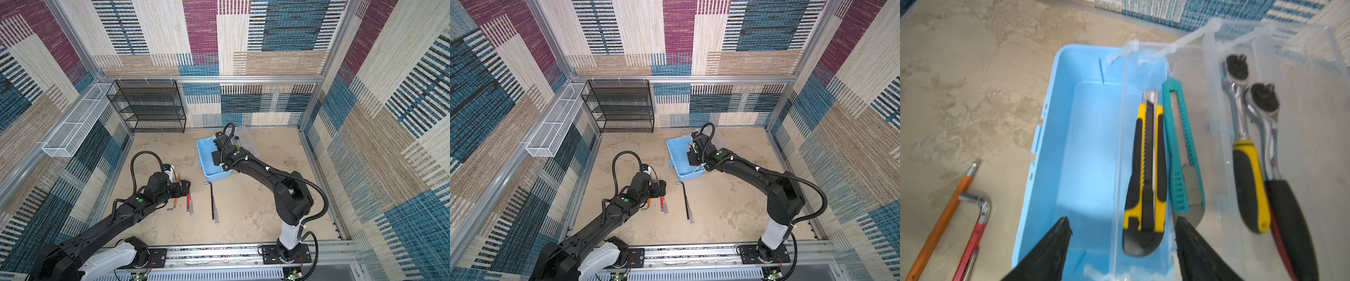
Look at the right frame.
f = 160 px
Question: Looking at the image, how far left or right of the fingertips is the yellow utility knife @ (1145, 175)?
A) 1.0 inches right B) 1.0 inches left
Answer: A) 1.0 inches right

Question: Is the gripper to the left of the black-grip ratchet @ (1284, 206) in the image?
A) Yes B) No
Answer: A) Yes

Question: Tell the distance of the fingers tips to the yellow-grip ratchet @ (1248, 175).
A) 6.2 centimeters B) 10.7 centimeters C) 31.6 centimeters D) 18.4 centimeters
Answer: B) 10.7 centimeters

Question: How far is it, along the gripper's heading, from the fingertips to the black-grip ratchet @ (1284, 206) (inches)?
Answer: 0.8 inches

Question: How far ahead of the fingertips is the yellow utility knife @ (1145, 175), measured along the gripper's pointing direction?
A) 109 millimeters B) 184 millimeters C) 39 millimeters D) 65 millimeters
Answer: D) 65 millimeters

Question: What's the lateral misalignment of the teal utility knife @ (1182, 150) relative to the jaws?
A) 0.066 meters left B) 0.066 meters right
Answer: B) 0.066 meters right

